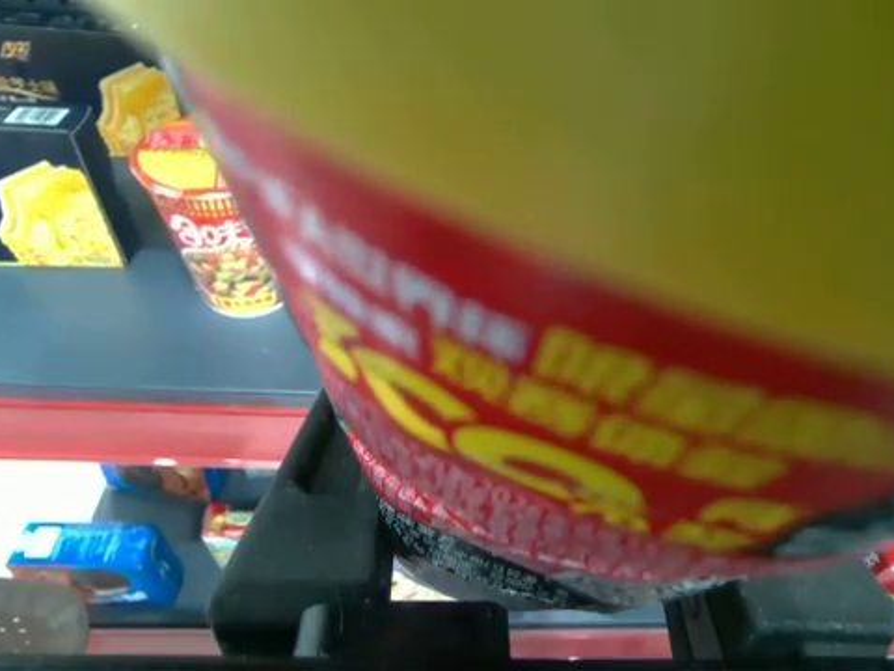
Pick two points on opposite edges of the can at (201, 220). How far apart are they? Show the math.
Physical span ≈ 12.0 cm
Edge pixels: (153, 131), (254, 316)
Span in the image = √((254 − 153)² + (316 − 131)²) = 211 px
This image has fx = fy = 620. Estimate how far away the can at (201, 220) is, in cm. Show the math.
Distance = focal length × physical span ÷ span in the image = 620 × 12.0 ÷ 211 = 35.3 cm
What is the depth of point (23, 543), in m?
0.576
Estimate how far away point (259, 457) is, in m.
0.375
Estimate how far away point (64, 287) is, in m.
0.398
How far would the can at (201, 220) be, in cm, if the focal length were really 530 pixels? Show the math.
Distance = focal length × physical span ÷ span in the image = 530 × 12.0 ÷ 211 = 30.1 cm
